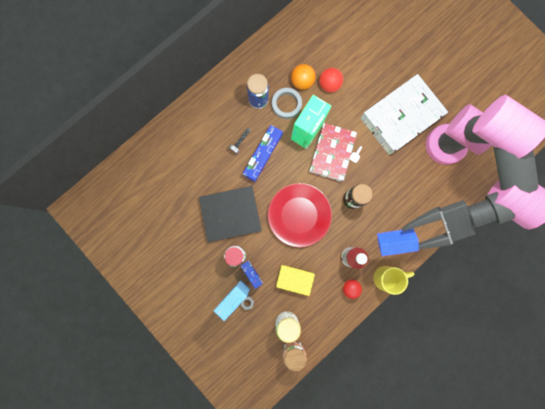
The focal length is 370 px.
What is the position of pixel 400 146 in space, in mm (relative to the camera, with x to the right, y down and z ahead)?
(428, -194, 1239)

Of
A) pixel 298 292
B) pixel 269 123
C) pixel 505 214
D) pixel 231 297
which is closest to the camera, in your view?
pixel 505 214

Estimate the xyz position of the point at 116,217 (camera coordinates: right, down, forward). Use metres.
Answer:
(-0.527, 0.043, 1.258)

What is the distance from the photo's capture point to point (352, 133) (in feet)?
4.146

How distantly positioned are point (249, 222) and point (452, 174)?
2.372ft

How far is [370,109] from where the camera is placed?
1251 mm

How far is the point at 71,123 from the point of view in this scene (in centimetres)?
100.5

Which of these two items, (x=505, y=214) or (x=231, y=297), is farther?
(x=231, y=297)

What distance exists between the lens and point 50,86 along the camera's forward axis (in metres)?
2.023

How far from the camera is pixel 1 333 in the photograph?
6.170 feet

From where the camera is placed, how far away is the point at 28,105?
6.594 ft

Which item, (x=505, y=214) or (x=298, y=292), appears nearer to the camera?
(x=505, y=214)

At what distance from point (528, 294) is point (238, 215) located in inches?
65.66

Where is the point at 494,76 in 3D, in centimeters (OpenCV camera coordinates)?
(79.5, -46.0, 133.0)

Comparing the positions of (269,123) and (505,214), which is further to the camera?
(269,123)

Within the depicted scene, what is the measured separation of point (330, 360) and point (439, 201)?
1.048 metres

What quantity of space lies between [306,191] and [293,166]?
3.95 inches

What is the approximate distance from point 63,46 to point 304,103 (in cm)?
155.3

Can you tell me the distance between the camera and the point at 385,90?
1319 mm

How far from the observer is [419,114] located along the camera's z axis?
1.251m

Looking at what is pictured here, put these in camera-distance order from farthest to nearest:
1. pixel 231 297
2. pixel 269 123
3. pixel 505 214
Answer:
pixel 269 123, pixel 231 297, pixel 505 214

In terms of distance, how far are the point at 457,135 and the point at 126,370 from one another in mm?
1822

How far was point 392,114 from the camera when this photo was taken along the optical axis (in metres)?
1.250
